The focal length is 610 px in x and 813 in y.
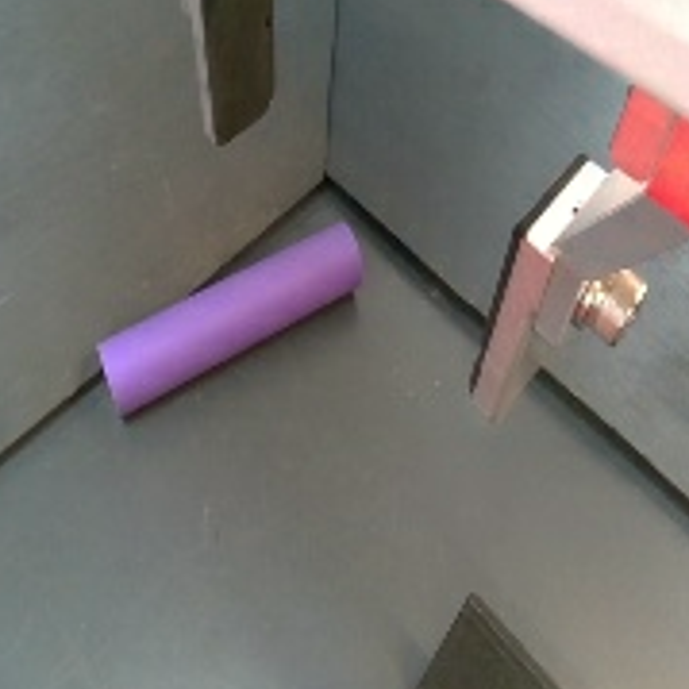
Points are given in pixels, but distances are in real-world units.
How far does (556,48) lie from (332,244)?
0.151 metres

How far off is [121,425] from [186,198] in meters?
0.107

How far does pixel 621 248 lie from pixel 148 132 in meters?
0.294

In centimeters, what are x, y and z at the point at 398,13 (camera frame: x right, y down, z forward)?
(3.4, -16.0, 38.9)

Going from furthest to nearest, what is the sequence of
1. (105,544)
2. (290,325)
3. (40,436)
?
(290,325) > (40,436) > (105,544)

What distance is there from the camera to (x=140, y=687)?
0.854 ft

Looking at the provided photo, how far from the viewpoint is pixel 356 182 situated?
0.398 m

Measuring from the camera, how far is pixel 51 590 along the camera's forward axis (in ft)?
0.909

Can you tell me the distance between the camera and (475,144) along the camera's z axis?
36.4 cm

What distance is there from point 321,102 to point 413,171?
75 mm

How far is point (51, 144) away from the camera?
31.0 centimetres

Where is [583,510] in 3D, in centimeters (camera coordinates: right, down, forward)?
(12.2, 6.4, 31.4)

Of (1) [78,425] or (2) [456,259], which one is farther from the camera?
(2) [456,259]

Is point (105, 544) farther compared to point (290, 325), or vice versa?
point (290, 325)

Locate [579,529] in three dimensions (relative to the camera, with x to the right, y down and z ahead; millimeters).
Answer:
(118, 70, 308)

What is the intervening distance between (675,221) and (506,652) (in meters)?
0.182

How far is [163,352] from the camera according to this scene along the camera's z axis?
313mm

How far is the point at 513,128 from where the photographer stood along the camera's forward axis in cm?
35.4

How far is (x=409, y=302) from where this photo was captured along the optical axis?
37.3 cm

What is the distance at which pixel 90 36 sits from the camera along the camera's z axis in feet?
1.047

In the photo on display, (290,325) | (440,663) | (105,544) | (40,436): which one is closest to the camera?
(440,663)

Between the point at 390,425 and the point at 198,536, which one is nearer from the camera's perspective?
the point at 198,536

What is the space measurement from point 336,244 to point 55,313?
0.513 ft
